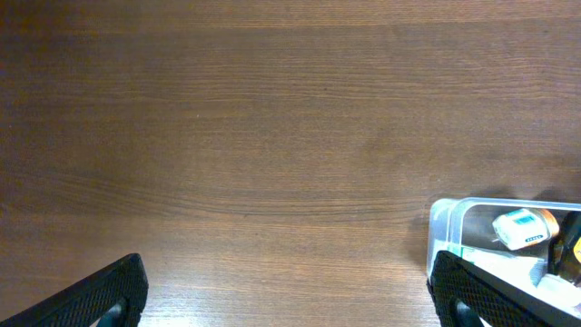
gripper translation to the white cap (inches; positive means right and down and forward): [12.5, 8.5, 6.8]
